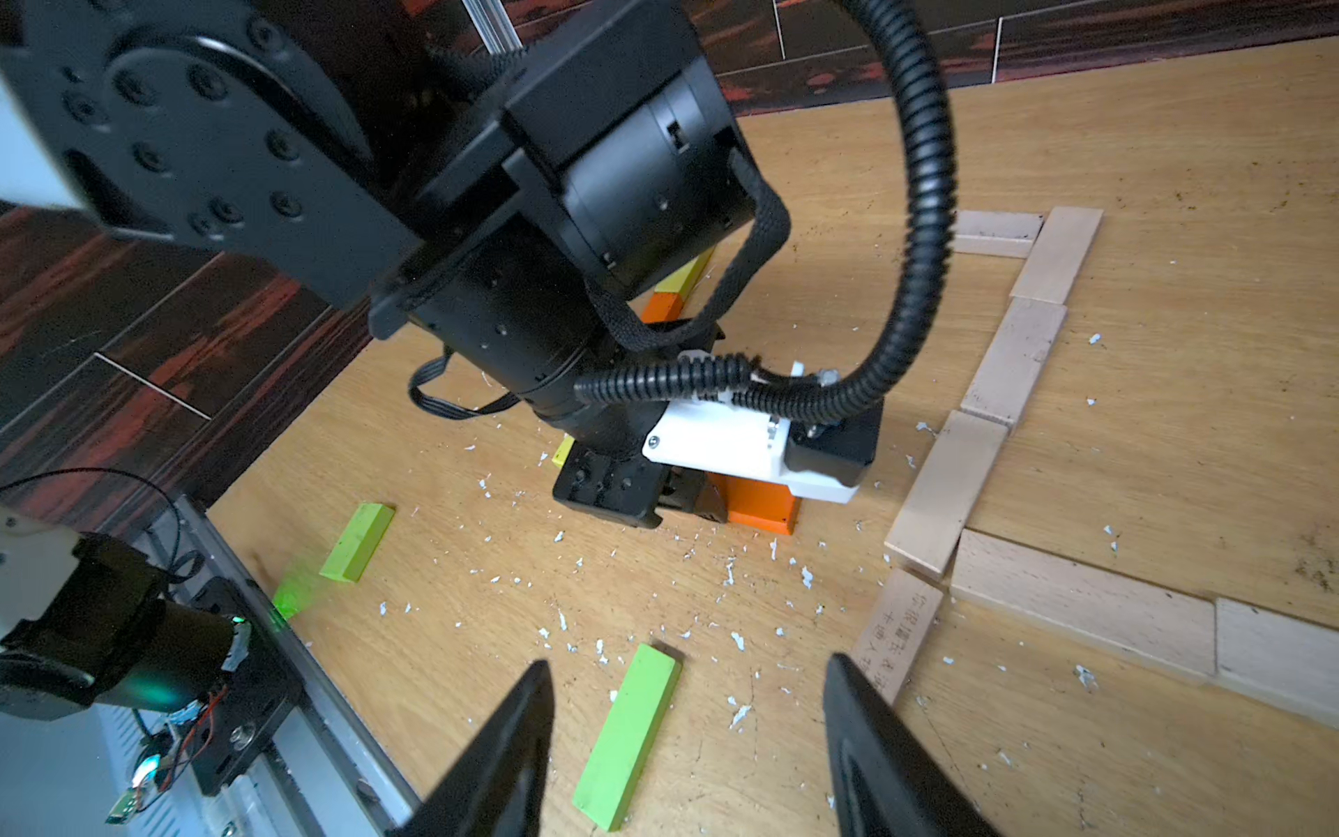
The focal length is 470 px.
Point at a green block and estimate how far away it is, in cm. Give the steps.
Location: (630, 732)
Endpoints: (605, 724), (653, 745)
Size in the image = √((653 − 605)² + (745 − 724)²) = 52 px
Physical size ≈ 2.7 cm
Distance = focal length × physical size ÷ size in the image = 470 × 2.7 ÷ 52 = 24.4 cm
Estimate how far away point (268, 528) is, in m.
0.465
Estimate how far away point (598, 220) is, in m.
0.137
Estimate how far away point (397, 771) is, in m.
0.285
